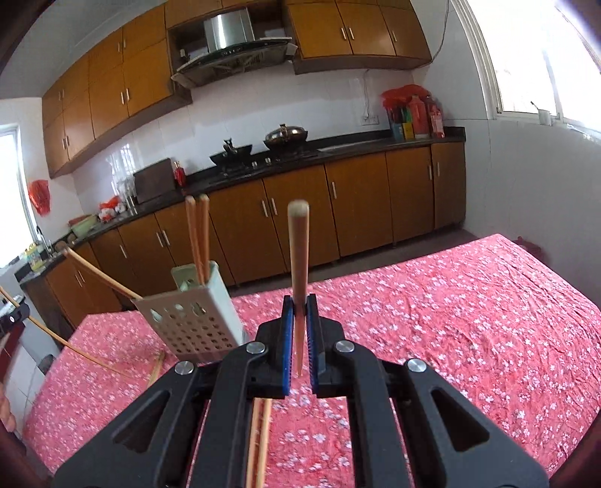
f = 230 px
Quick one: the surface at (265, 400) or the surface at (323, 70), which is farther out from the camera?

surface at (323, 70)

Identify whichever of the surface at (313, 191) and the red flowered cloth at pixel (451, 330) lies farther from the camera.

surface at (313, 191)

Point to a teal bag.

Not visible.

